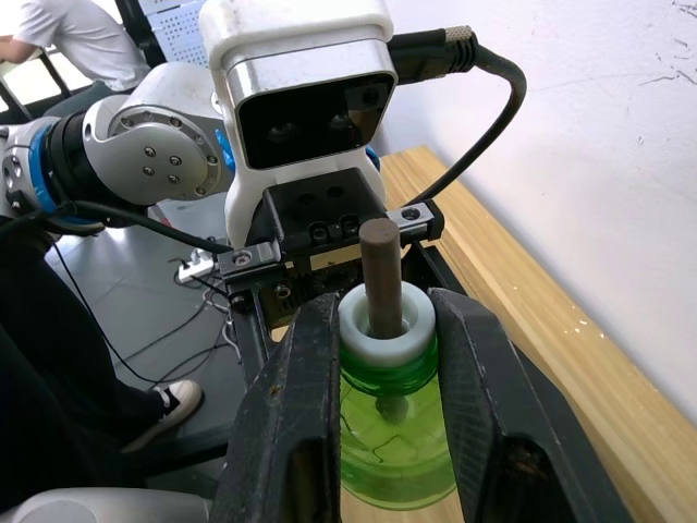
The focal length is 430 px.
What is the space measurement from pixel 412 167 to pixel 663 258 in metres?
0.358

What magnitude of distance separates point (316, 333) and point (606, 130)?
0.898ft

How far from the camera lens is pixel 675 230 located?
0.245 meters

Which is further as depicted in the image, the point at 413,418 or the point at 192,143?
the point at 192,143

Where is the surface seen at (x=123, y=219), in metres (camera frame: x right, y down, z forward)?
(-0.124, -0.021, 0.232)

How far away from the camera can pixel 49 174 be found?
22.9cm

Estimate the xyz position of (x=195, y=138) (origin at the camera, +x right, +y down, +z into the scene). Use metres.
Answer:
(-0.073, -0.057, 0.203)

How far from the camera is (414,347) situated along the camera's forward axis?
86 millimetres

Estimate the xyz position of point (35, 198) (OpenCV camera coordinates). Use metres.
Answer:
(-0.174, -0.033, 0.234)

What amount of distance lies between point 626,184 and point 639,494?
18.8 cm

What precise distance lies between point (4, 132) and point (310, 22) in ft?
0.783

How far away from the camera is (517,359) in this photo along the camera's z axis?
0.229ft

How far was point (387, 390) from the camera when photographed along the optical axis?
9.1 cm

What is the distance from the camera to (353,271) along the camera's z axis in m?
0.147

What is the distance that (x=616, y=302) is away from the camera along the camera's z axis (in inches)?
12.37

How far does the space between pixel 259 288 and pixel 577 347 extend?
0.289 metres

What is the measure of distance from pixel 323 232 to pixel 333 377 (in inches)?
2.79

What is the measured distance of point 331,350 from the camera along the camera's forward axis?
75mm

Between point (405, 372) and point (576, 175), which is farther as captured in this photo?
point (576, 175)

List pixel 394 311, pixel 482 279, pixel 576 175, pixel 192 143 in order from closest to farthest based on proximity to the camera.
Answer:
pixel 394 311
pixel 192 143
pixel 576 175
pixel 482 279

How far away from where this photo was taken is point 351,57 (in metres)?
0.101

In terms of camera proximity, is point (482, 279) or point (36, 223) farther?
point (482, 279)

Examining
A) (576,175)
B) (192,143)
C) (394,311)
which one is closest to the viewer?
(394,311)
